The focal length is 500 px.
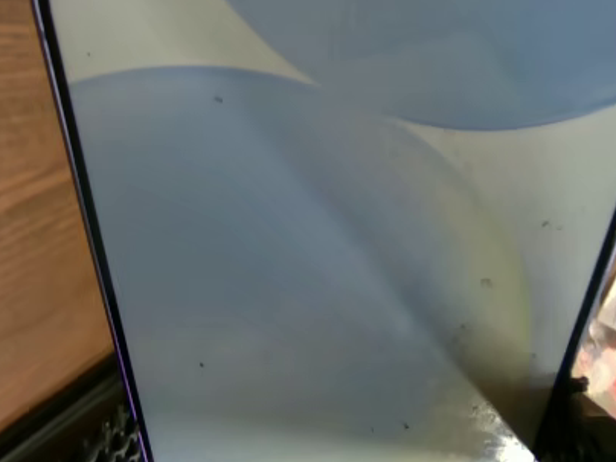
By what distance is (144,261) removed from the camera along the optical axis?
0.07m

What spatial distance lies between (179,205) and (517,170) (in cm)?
4.7

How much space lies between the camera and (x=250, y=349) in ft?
0.27

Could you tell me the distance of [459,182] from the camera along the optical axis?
0.221ft

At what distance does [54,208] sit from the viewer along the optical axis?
296 millimetres

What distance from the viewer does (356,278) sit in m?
0.07

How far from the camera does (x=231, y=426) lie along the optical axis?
3.52 inches

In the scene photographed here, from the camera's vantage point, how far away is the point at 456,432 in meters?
0.09

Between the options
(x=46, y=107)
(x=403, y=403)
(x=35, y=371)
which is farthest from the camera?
(x=35, y=371)

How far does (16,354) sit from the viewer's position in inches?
12.86

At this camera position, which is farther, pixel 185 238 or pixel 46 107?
pixel 46 107

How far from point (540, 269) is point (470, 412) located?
30 millimetres

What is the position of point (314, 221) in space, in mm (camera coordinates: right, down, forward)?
(1, -1, 71)

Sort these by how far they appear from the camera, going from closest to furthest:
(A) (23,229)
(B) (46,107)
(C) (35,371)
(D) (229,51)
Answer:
(D) (229,51)
(B) (46,107)
(A) (23,229)
(C) (35,371)

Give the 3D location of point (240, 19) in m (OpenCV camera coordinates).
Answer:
(-0.008, -0.025, 0.059)

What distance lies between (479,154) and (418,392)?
0.140 feet

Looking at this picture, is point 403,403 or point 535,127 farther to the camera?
point 403,403

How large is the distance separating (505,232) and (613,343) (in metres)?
1.06

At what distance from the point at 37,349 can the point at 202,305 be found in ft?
1.06

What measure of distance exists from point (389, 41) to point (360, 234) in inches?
1.03

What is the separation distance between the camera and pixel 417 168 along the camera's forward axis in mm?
67

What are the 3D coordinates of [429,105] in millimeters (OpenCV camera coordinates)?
(15, -16, 63)
